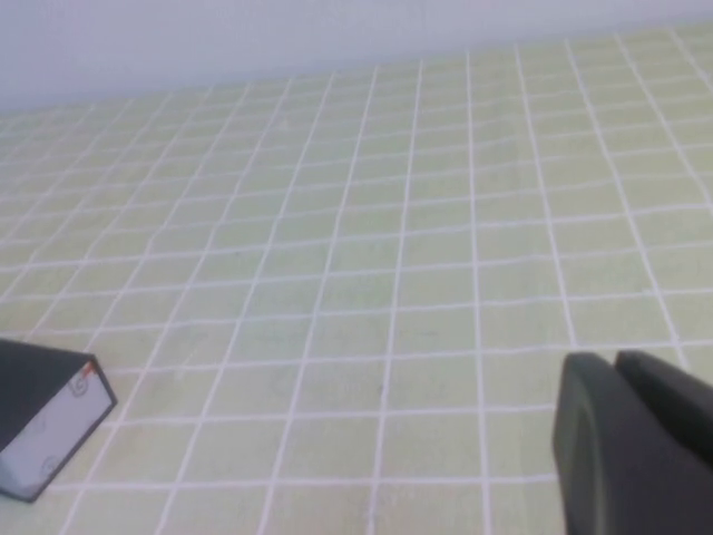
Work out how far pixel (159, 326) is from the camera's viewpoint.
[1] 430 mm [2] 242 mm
1
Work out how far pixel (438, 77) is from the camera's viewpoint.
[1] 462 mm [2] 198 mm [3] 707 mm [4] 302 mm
3
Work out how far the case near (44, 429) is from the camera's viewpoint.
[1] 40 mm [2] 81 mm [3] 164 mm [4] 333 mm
4
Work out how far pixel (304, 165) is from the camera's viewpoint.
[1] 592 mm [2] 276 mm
1
